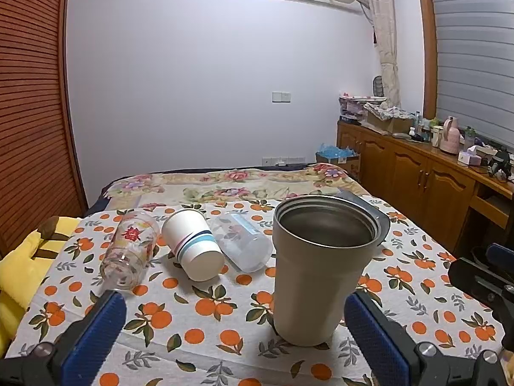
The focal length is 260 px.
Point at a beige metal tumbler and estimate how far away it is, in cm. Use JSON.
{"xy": [315, 227], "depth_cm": 24.0}
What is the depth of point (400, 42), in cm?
159.8
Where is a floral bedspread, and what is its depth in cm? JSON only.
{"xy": [232, 185], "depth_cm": 135.1}
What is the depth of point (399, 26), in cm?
153.1
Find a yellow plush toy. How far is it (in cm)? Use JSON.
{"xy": [19, 274], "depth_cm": 40.5}
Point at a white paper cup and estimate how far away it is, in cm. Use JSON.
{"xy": [187, 233], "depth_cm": 33.0}
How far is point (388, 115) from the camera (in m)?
1.579
